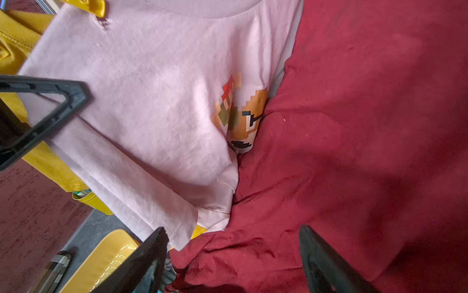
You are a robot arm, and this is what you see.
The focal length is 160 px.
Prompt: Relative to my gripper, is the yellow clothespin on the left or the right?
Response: Left

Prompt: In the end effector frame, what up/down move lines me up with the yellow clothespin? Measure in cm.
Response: Up: 12.0cm

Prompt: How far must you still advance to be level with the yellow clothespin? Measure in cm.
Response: Approx. 10.3cm

